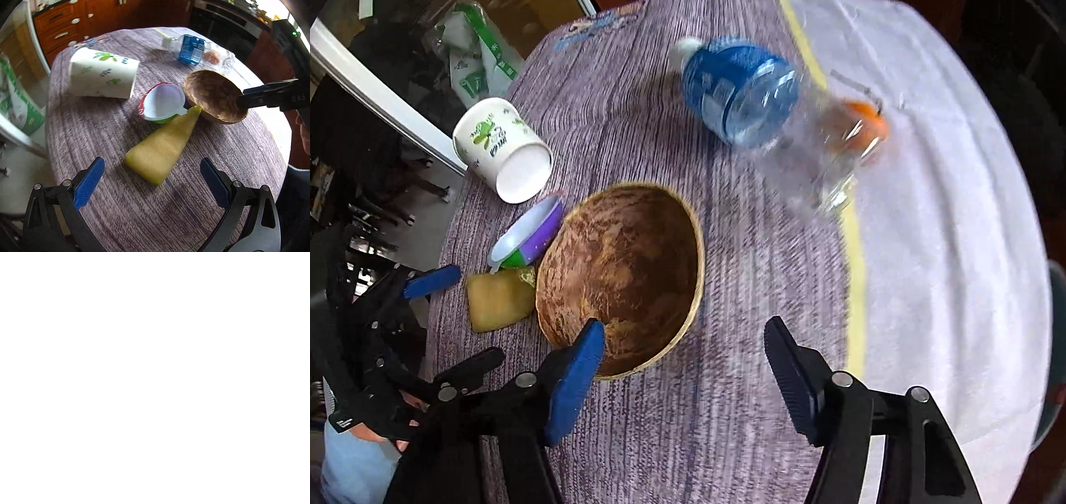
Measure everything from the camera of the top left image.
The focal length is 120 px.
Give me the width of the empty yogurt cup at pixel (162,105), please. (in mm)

The true width of the empty yogurt cup at pixel (162,105) is 57 millimeters.

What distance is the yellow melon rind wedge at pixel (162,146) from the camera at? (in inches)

From where the picture was taken, the yellow melon rind wedge at pixel (162,146) is about 4.8 inches away.

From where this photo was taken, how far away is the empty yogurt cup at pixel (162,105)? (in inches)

The distance between the lens and the empty yogurt cup at pixel (162,105) is 5.3 inches.

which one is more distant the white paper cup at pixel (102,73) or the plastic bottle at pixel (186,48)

Between the white paper cup at pixel (102,73) and the plastic bottle at pixel (186,48), the greater distance from the camera belongs to the plastic bottle.

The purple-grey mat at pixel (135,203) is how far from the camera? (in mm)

The range from the camera to the purple-grey mat at pixel (135,203) is 104 millimeters.

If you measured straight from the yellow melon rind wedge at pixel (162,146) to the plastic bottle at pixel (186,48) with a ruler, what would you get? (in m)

The distance separating the yellow melon rind wedge at pixel (162,146) and the plastic bottle at pixel (186,48) is roughly 0.195 meters.

